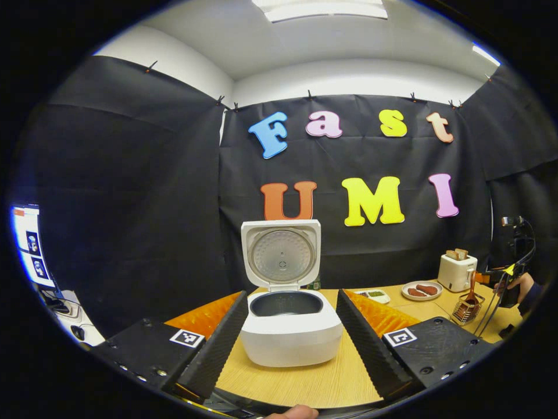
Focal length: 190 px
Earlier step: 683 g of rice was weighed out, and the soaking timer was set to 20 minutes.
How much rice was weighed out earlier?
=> 683 g of rice was weighed out.
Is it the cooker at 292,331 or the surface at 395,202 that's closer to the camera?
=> Comparing the cooker at 292,331 with the surface at 395,202, the nearer to the camera is the cooker at 292,331.
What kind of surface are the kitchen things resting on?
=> They are resting on a light wooden table.
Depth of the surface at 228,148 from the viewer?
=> The surface at 228,148 sits 108.3 centimeters from the camera.
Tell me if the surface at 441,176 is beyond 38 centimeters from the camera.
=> Yes
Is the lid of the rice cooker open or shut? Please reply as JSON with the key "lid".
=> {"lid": "open"}
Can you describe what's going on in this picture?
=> A two-jawed gripper with orange inner panels and square black-and-white markers reaches toward a white rice cooker. To the right are a toaster, a plate of food and a wire holder, with part of a person at the edge. Behind them, colourful letters spelling "Fast UMI" hang on black curtains.
